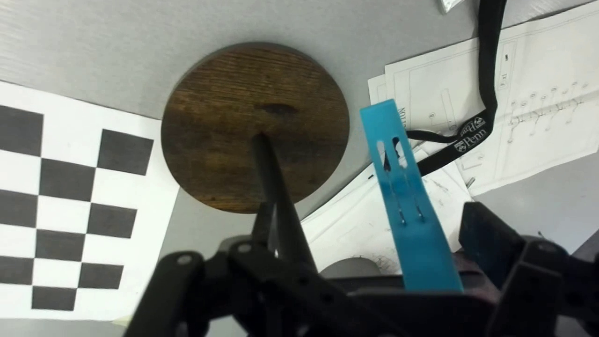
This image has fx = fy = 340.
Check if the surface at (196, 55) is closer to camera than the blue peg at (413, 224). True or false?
False.
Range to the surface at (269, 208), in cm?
Approximately 14.6 cm.
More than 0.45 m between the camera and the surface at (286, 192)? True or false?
False.
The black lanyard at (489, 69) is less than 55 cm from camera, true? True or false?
True.
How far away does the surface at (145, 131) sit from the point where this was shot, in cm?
Approximately 28.5 cm.
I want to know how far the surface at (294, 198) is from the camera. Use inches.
Approximately 13.7 in.
